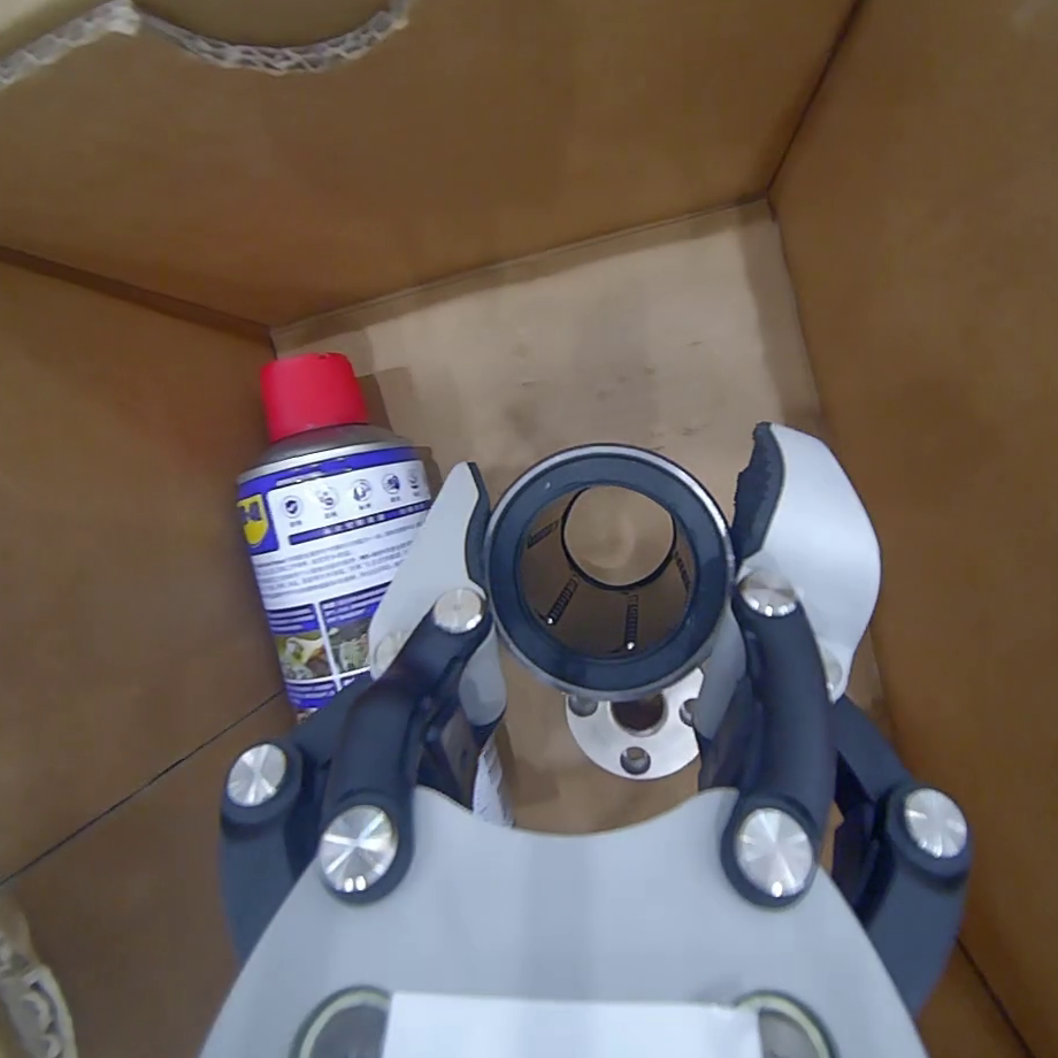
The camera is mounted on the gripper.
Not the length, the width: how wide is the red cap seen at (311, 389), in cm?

Around 3.2 centimetres, I'd say.

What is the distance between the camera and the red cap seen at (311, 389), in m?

It's 0.187 metres away.

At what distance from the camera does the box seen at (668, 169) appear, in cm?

Roughly 17.8 centimetres from the viewpoint.

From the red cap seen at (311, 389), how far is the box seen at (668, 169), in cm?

Around 14.2 centimetres, point to point.

